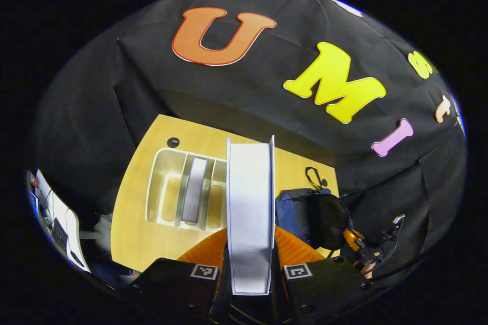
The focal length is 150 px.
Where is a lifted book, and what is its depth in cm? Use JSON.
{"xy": [250, 210], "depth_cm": 11.4}
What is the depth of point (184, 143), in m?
0.564
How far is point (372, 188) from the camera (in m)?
0.661
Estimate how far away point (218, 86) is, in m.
0.425
